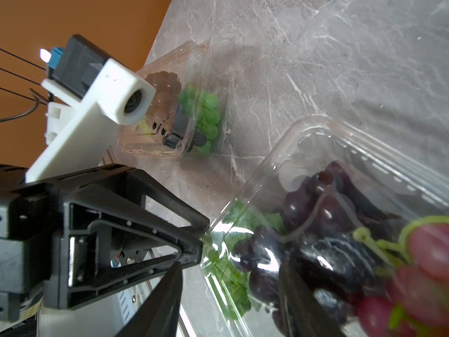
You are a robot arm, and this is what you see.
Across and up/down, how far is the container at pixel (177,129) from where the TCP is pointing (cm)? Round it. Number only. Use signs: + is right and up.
-6, +3
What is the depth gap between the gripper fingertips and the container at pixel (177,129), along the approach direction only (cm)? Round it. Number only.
13
